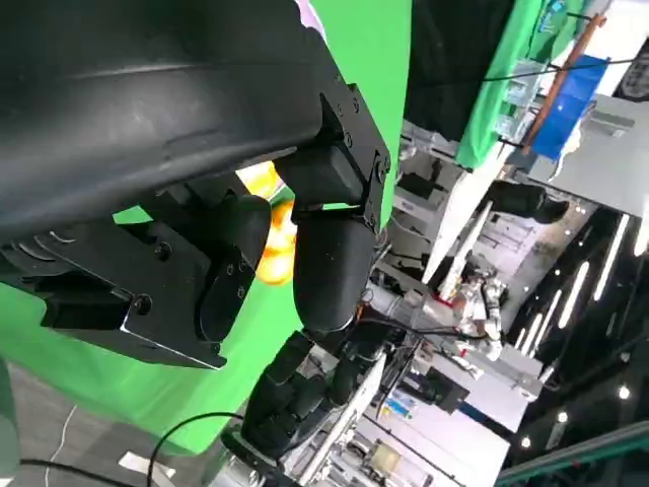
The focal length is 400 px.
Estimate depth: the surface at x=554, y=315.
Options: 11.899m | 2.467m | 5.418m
5.418m
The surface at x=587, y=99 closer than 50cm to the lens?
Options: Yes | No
No
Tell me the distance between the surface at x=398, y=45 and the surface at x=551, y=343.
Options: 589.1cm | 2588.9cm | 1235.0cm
589.1cm
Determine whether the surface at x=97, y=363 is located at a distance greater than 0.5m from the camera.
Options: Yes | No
No
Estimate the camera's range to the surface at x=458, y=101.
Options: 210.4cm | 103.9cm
103.9cm
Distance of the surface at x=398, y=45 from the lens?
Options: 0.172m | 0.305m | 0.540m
0.540m
